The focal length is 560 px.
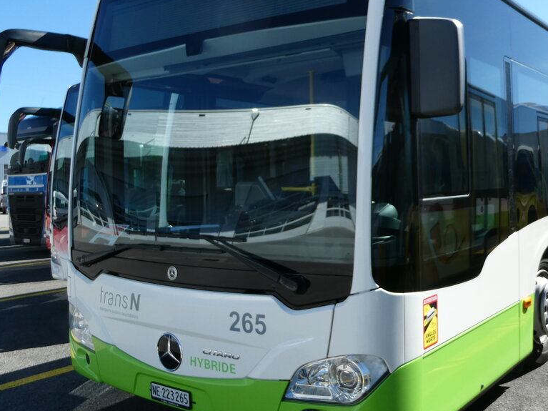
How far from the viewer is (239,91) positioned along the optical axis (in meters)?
2.95

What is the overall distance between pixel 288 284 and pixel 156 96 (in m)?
1.49

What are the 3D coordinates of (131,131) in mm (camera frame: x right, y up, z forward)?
(-850, 447, 3468)

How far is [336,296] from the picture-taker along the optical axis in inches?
97.9

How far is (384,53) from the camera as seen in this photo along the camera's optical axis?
8.14 ft

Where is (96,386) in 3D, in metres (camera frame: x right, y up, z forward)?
(-1.41, -1.44, 4.70)

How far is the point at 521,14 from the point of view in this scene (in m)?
3.99

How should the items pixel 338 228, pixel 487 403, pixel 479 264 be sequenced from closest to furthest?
1. pixel 338 228
2. pixel 479 264
3. pixel 487 403

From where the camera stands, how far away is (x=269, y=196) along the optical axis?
2758 mm

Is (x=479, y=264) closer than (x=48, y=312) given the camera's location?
Yes

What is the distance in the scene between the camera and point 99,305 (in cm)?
346

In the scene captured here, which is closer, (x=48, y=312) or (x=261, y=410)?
(x=261, y=410)

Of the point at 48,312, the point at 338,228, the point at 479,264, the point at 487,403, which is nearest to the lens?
the point at 338,228

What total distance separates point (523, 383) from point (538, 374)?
0.87 feet

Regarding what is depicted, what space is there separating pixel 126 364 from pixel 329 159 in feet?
5.59

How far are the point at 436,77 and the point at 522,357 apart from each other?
2318 mm

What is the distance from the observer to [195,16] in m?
3.18

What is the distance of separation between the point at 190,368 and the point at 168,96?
5.00 feet

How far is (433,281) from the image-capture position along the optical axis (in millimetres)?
2646

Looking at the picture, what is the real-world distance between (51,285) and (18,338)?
140 inches

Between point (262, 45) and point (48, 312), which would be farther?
point (48, 312)

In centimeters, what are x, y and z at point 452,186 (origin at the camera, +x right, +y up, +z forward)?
(92, 10, 284)

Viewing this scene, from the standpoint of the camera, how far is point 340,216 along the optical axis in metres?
2.52
